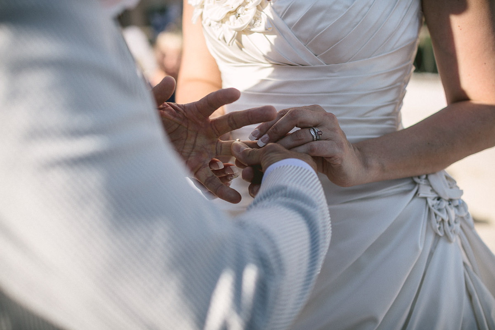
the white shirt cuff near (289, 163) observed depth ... 628 millimetres
